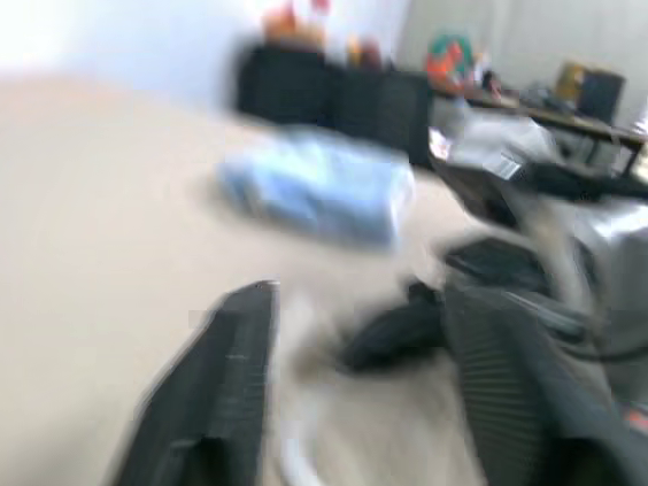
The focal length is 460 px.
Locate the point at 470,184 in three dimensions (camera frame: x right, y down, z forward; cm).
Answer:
(6.1, -2.5, 19.1)

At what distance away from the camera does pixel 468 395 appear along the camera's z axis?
0.285ft

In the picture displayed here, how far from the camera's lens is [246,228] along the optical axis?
0.35 m

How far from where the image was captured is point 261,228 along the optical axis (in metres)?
0.36

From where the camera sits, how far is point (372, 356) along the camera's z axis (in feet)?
0.64

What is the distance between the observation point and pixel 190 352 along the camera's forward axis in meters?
0.07

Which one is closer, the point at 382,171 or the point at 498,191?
the point at 498,191

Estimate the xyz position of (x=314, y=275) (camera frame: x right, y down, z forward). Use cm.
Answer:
(-0.7, 2.2, 30.9)

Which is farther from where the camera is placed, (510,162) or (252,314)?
(510,162)

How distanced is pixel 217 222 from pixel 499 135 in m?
0.23

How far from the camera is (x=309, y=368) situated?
225 millimetres

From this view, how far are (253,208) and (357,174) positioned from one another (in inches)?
3.66

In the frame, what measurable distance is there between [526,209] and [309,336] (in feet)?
0.42

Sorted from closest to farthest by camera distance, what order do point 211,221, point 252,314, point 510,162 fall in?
point 252,314, point 510,162, point 211,221

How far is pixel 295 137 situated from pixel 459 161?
0.965 ft

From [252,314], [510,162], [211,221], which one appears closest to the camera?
[252,314]

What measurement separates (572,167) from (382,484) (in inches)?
5.74

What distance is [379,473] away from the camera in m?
0.18

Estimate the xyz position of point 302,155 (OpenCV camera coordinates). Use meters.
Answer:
(-0.019, -0.078, 0.409)

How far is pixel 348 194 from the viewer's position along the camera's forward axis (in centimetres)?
36.6

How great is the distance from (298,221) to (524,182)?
0.746 ft

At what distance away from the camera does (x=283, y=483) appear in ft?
0.54
